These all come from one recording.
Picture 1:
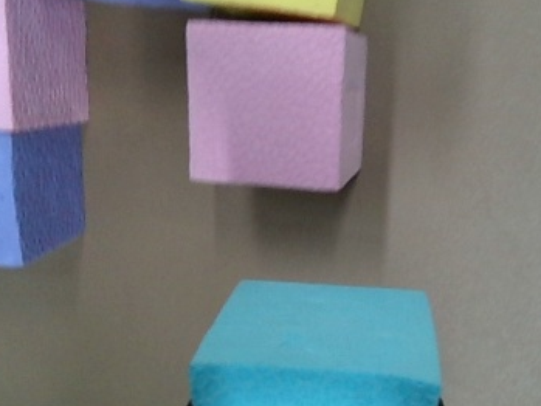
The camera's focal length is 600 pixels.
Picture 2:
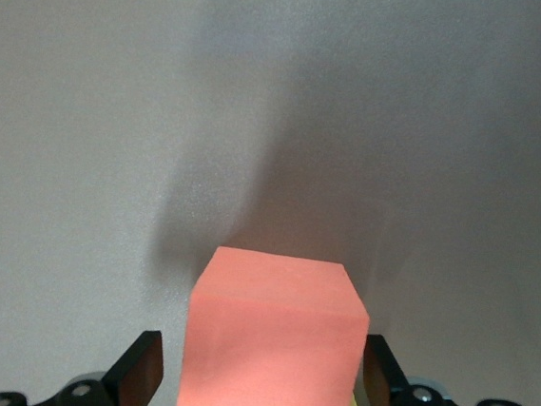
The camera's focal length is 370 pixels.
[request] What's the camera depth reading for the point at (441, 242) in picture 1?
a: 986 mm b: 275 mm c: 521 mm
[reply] b: 275 mm
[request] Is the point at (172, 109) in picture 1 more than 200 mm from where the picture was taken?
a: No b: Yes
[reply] b: Yes
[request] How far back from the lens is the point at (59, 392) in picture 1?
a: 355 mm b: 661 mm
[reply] a: 355 mm
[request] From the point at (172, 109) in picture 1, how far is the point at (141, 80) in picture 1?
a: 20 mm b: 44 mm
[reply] a: 20 mm
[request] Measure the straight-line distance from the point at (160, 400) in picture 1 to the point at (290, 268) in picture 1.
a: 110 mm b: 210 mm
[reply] a: 110 mm
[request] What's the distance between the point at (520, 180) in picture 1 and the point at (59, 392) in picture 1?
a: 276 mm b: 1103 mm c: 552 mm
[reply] a: 276 mm
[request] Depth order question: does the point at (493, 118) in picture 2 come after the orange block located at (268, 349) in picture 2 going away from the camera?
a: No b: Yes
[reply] b: Yes
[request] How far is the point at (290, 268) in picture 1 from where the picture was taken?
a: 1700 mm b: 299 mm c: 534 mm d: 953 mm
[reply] b: 299 mm
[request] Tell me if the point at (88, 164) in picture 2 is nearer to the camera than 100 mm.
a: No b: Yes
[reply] a: No
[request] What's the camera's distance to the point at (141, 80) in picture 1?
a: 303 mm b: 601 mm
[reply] a: 303 mm
